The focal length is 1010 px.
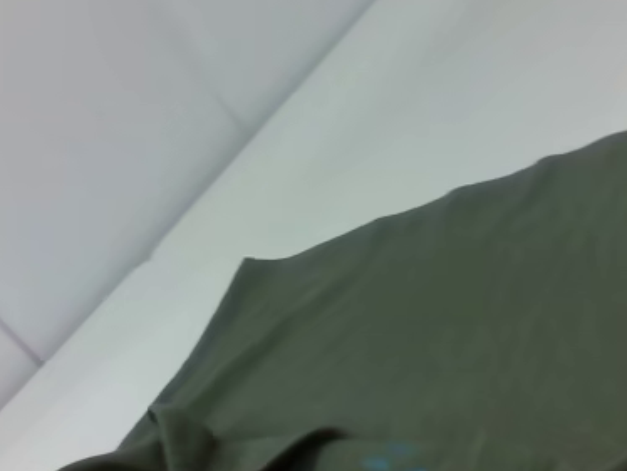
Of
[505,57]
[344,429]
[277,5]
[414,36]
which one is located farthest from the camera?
[277,5]

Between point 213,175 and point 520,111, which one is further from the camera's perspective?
point 213,175

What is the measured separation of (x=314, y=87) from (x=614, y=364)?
0.810 meters

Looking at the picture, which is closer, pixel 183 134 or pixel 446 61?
pixel 446 61

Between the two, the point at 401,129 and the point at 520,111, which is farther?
the point at 401,129

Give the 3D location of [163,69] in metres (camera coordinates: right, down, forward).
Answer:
(-0.168, -0.186, 1.142)

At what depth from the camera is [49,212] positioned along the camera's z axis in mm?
1041

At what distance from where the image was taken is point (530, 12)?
2.865 ft

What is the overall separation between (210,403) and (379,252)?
5.79 inches

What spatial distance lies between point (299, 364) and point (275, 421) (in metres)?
0.050

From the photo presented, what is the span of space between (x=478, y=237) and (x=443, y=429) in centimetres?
16.3

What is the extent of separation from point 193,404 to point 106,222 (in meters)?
0.475

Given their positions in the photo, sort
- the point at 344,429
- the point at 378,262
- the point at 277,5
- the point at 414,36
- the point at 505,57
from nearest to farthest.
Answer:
the point at 344,429 → the point at 378,262 → the point at 505,57 → the point at 414,36 → the point at 277,5

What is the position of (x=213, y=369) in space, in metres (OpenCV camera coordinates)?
(-0.067, 0.090, 0.672)

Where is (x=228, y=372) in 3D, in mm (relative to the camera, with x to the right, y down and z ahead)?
(-55, 89, 651)

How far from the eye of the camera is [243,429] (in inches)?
22.71

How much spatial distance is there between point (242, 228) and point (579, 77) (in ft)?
1.156

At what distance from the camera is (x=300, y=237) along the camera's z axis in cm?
79.8

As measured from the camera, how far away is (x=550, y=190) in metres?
0.579

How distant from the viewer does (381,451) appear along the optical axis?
1.541ft

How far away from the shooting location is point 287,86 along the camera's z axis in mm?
1247

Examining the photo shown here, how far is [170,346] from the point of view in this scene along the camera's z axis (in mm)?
798

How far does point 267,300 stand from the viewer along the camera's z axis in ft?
2.341
